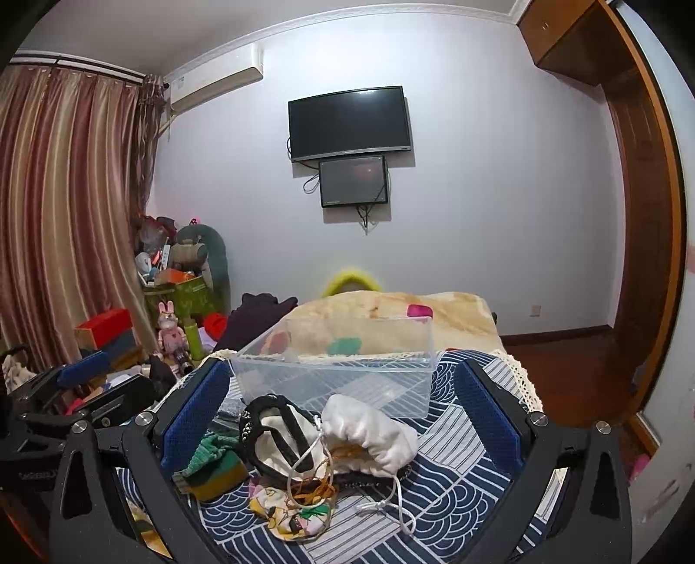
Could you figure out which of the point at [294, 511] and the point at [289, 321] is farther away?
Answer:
The point at [289, 321] is further.
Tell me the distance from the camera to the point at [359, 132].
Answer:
Around 1.37 m.
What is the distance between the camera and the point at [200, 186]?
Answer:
Around 1.71 m.
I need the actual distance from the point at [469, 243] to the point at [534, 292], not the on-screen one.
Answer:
~0.60 m
